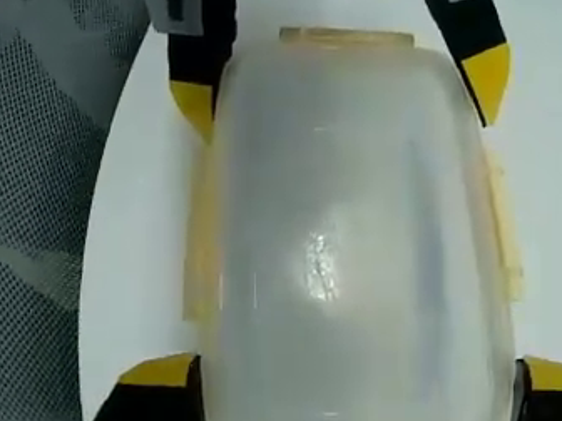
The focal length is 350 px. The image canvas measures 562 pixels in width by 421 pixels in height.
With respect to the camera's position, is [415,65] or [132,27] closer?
[415,65]

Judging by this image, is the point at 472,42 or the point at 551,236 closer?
the point at 472,42

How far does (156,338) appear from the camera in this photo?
0.178m

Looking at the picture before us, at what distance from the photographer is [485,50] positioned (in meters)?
0.106

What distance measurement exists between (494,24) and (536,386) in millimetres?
123

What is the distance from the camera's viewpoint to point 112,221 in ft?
0.656

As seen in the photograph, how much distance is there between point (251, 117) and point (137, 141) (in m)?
0.094

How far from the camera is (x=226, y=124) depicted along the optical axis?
0.167m

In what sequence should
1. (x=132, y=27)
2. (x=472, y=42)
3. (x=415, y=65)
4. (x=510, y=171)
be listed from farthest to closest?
(x=132, y=27) → (x=510, y=171) → (x=415, y=65) → (x=472, y=42)

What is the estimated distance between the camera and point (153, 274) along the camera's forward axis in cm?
18.9

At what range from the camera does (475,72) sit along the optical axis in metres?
0.115

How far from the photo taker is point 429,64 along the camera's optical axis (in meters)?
0.171

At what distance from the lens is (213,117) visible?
0.530 ft

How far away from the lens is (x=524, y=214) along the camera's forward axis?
18.4cm

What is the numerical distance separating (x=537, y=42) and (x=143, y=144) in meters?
0.338

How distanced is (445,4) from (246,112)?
0.104m

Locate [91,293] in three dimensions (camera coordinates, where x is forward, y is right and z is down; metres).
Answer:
(0.187, -0.116, 0.050)

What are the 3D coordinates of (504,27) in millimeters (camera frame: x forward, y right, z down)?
(236, 192, -165)

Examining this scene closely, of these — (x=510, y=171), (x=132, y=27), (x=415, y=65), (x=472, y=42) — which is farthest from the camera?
(x=132, y=27)

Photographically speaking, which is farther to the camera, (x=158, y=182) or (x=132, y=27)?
(x=132, y=27)

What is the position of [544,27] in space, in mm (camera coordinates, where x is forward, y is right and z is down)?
(237, 248, -180)

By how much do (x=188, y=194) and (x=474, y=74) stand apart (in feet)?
0.530

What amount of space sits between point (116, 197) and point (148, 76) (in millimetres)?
93
